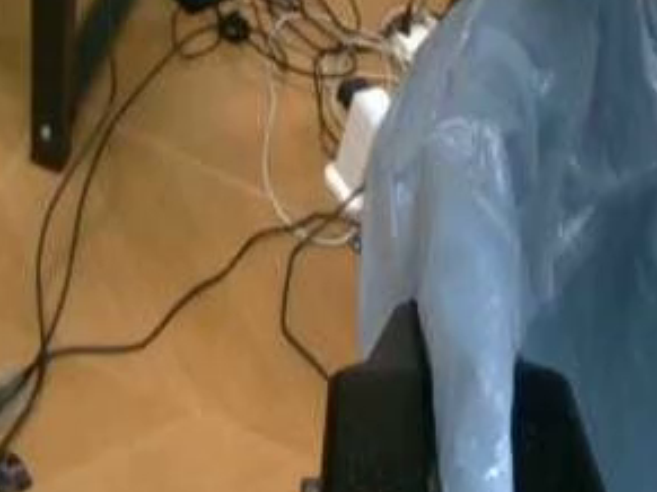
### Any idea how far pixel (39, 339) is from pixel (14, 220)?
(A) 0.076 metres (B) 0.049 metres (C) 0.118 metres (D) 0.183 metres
D

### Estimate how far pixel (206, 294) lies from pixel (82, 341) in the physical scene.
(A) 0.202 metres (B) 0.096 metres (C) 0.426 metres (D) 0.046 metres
A

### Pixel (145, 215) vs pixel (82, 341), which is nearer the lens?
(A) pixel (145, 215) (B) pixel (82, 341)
B

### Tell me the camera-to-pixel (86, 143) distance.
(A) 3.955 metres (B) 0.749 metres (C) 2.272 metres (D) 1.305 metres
D

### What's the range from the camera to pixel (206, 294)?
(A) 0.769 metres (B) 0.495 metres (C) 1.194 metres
C

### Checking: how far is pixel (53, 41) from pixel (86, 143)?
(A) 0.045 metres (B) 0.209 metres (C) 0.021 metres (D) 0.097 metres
B

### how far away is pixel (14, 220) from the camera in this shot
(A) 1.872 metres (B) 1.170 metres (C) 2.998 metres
B

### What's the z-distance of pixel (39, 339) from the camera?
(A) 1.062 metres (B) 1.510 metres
A

